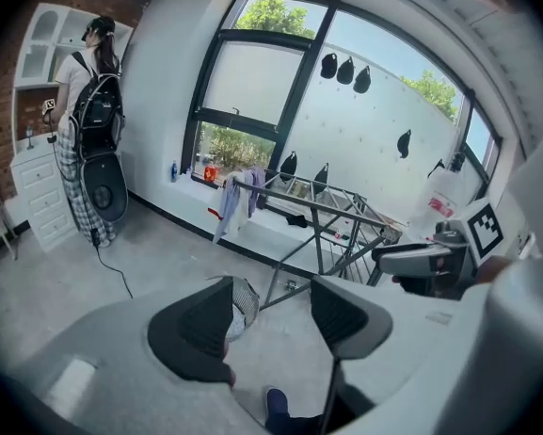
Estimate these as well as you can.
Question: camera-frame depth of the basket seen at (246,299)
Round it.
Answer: 31 in from the camera.

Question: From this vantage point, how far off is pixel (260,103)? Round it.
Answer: 38 in.

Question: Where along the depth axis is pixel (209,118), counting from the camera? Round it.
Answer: About 42 in.

